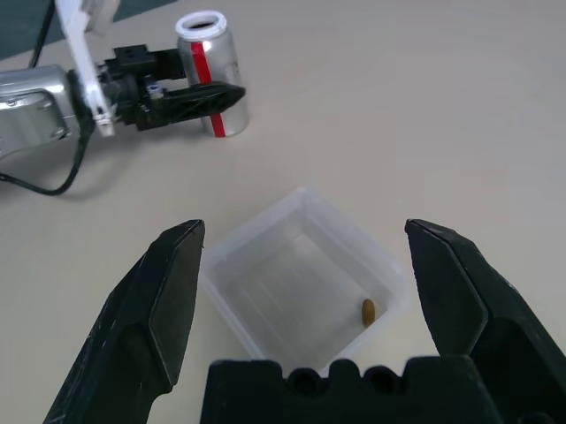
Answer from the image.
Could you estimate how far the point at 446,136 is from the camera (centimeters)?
36 cm.
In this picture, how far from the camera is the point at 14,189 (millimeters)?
382 mm.
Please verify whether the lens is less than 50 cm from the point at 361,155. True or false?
True.
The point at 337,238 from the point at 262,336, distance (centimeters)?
10 cm.
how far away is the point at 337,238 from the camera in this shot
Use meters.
0.29 m.
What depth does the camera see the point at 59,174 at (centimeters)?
39 cm.
